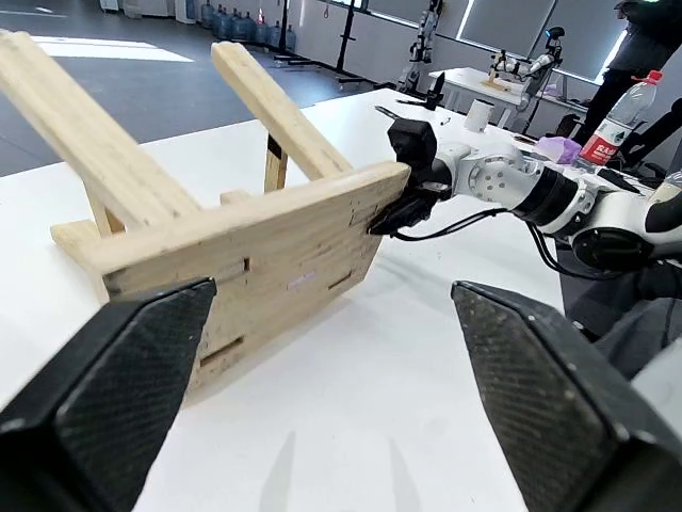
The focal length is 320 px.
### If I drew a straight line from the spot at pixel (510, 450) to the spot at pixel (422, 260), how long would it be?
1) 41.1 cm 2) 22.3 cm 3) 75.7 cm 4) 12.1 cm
1

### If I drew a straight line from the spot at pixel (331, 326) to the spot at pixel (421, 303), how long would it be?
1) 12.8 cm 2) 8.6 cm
1

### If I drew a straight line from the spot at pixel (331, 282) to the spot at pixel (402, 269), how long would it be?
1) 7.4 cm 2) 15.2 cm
2

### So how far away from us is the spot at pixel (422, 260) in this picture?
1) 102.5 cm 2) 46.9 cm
2

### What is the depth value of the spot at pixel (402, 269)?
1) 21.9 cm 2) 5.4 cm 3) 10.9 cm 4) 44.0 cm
4

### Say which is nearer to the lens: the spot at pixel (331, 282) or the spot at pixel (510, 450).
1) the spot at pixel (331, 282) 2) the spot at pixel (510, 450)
2

